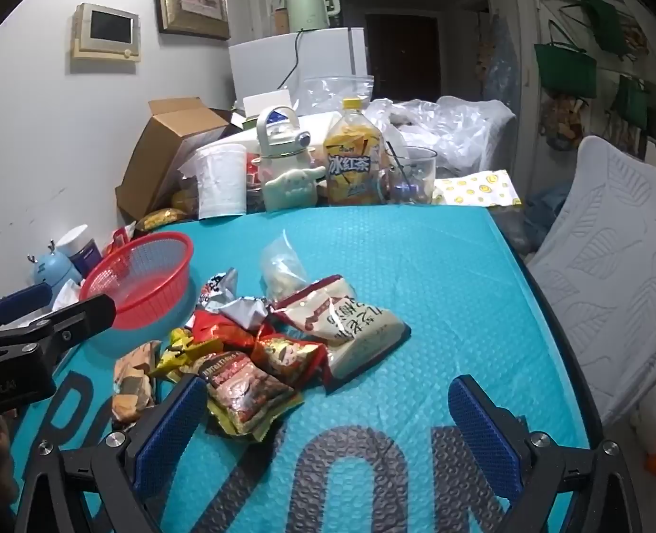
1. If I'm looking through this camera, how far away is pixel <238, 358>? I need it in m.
0.206 meters
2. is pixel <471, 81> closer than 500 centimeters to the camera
yes
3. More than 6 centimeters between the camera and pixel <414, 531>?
yes
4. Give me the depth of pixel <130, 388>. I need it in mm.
211 millimeters
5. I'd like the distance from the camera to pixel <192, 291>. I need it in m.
0.359 meters
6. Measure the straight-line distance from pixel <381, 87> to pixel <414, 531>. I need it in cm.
396.9 centimeters
